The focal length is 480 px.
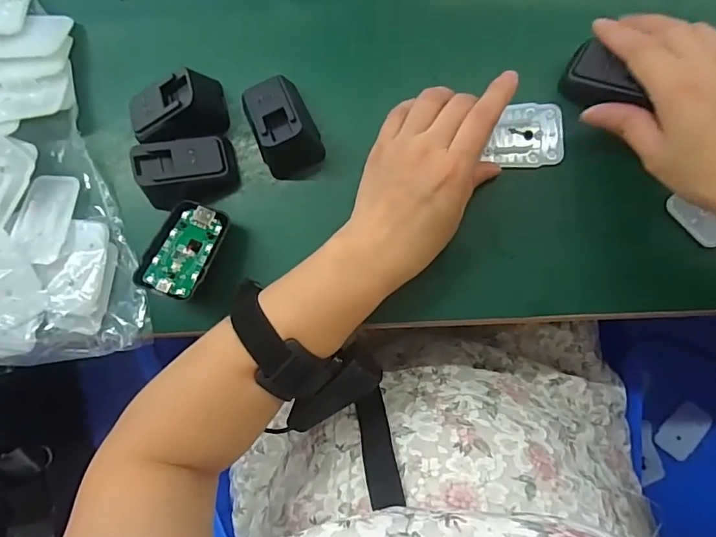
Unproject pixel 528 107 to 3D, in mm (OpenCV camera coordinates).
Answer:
(121, -114, 340)

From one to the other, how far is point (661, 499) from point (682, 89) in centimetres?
53.8

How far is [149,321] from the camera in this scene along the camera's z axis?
34.8cm

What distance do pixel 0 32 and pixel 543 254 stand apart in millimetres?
423

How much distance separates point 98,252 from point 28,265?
4.8 cm

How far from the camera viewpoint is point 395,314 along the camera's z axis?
32.3 cm

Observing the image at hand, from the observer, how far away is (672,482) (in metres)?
0.589

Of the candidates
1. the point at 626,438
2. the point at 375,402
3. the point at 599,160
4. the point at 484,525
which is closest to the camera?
the point at 484,525

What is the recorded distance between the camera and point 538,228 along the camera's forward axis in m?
0.336

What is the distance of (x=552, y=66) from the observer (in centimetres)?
34.5

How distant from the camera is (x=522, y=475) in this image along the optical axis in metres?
0.326

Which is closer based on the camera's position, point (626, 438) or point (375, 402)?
point (375, 402)

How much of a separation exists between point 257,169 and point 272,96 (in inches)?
2.12

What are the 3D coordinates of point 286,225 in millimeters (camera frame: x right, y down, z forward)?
(-52, -31, 352)

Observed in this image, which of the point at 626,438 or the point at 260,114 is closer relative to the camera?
the point at 260,114

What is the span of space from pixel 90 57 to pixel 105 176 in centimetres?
9.4

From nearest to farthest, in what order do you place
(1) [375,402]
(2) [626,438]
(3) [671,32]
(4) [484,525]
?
1. (4) [484,525]
2. (3) [671,32]
3. (1) [375,402]
4. (2) [626,438]

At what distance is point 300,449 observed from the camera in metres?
0.399

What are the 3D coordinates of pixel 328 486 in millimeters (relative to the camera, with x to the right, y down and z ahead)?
(-21, 156, 344)

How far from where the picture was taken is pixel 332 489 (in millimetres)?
341

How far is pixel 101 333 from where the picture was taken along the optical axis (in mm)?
347

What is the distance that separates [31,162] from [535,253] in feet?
1.202

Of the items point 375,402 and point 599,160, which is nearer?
point 599,160
